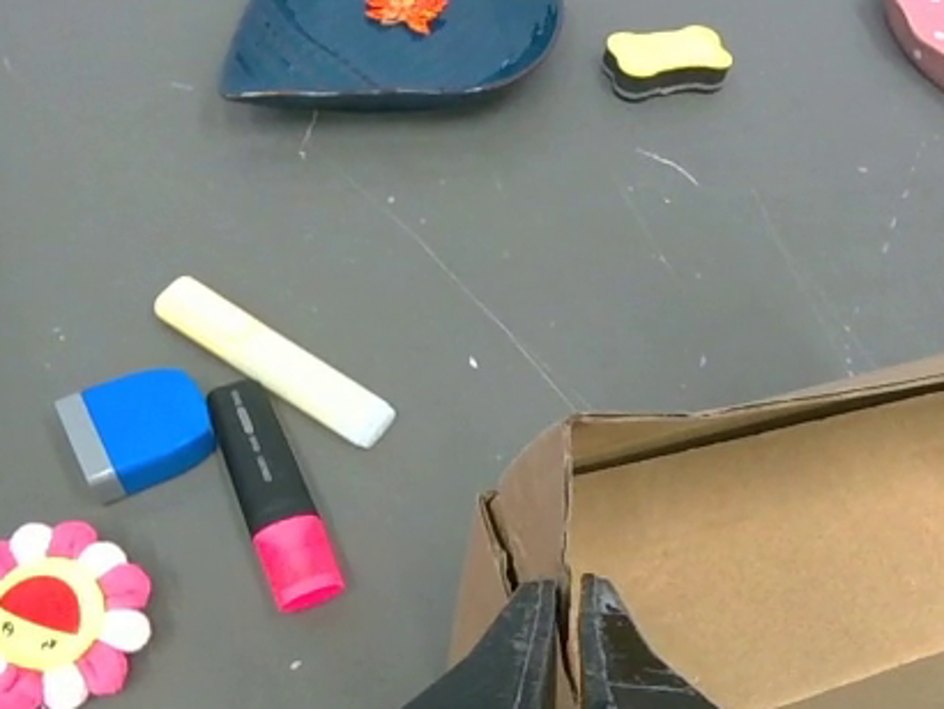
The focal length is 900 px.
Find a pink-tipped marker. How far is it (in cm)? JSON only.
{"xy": [275, 525], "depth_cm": 35.0}
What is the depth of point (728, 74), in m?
0.550
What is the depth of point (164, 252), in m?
0.423
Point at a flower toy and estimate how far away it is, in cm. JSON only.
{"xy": [44, 618], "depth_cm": 31.8}
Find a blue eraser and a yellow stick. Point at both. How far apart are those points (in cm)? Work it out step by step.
Blue eraser: at (139, 429), depth ≈ 35.6 cm
Yellow stick: at (272, 360), depth ≈ 38.9 cm
Offset across the image ≈ 5.3 cm
Depth offset = 38.9 - 35.6 = 3.3 cm
Total distance = √(offset across the image² + depth offset²) = √(5.3² + 3.3²) = 6.2 cm
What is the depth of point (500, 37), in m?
0.511
